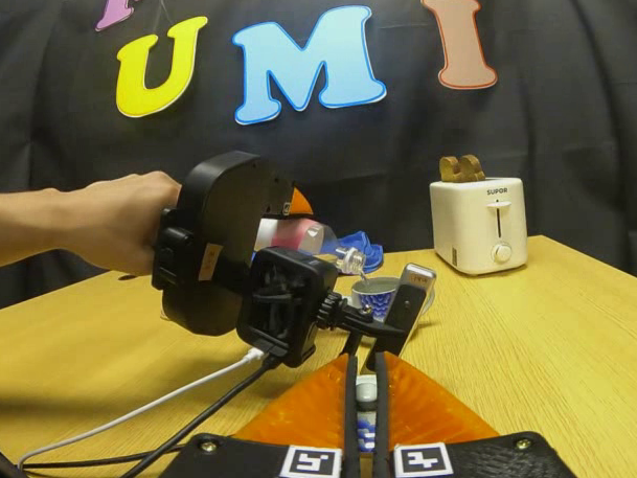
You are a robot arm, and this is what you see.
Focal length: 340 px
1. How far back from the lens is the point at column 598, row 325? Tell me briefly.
From the viewpoint of this photo, the point at column 598, row 325 is 26.0 cm away.
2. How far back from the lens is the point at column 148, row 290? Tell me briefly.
From the viewpoint of this photo, the point at column 148, row 290 is 67.0 cm away.
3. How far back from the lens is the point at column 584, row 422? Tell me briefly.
From the viewpoint of this photo, the point at column 584, row 422 is 14.6 cm away.
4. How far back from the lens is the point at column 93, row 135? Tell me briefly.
From the viewpoint of this photo, the point at column 93, row 135 is 77.5 cm away.
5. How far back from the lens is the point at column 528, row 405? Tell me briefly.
From the viewpoint of this photo, the point at column 528, row 405 is 19.1 cm away.
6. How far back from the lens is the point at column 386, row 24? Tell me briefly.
From the viewpoint of this photo, the point at column 386, row 24 is 64.6 cm away.
